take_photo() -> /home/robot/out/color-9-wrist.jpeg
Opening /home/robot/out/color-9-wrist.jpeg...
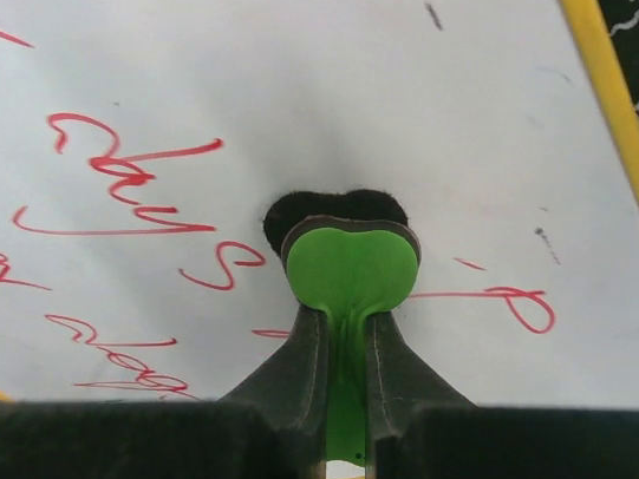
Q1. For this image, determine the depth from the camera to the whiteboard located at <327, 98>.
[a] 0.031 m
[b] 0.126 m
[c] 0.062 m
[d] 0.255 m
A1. [b]

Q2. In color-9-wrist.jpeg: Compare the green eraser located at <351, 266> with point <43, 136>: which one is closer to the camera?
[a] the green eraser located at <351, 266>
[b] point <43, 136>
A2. [a]

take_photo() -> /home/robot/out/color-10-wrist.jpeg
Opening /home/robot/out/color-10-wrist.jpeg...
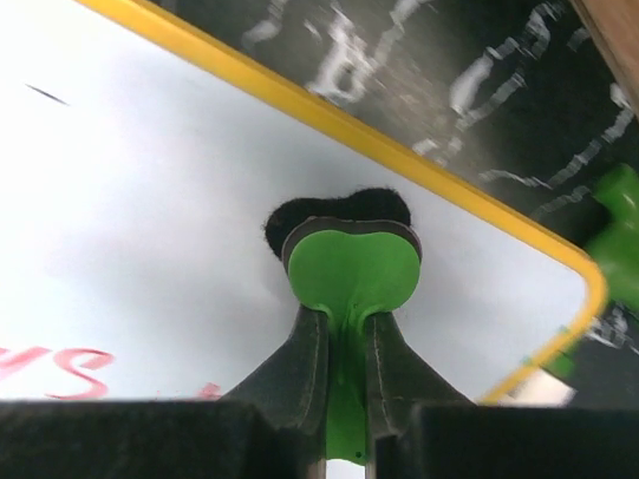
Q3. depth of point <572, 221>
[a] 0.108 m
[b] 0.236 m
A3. [b]

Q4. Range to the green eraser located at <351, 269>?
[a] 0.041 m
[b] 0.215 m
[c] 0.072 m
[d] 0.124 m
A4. [d]

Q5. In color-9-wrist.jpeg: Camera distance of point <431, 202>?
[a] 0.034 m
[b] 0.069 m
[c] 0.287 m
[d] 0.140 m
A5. [d]

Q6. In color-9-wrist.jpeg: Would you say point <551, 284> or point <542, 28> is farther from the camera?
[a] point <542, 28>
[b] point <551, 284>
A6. [b]

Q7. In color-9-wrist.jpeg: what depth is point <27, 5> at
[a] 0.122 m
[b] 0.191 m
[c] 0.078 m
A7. [a]

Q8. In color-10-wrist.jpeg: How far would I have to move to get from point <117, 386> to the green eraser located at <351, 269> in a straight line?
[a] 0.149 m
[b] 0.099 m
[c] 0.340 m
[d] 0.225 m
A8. [b]

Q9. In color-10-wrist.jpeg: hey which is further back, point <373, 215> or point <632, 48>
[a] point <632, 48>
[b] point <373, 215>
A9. [a]

